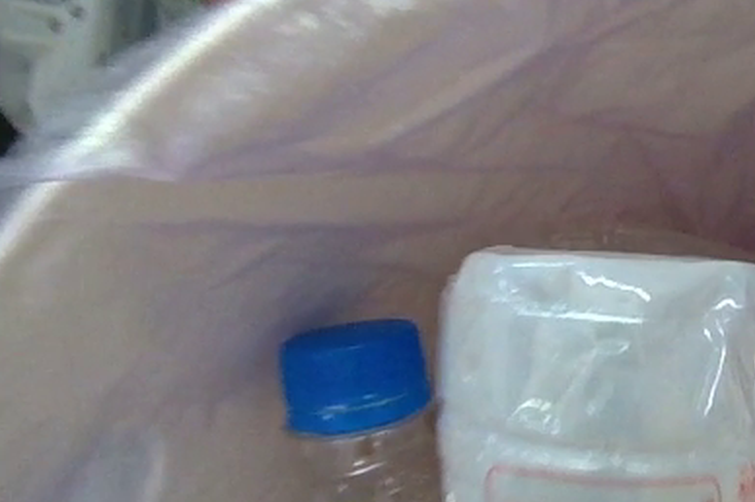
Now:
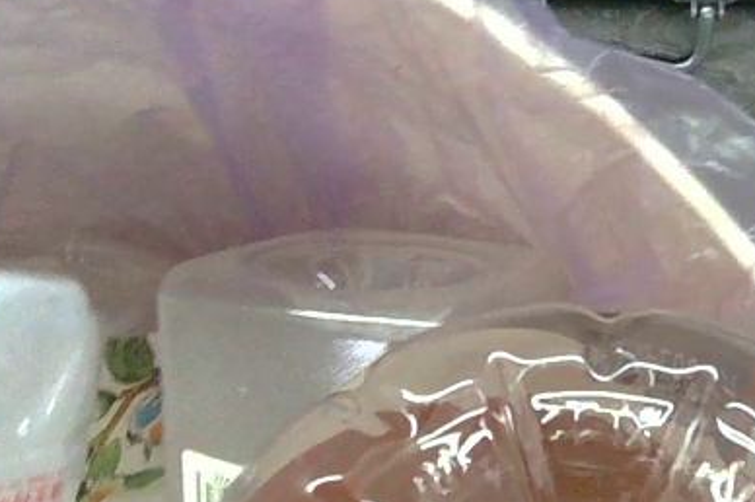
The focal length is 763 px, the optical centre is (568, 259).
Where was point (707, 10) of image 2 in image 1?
out of view
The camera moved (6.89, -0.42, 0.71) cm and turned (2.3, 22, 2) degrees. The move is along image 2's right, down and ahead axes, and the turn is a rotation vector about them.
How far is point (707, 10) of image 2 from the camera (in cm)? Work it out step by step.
Same point in image 1: out of view, so can't triangulate
Depth by eye ≈ 40.0 cm
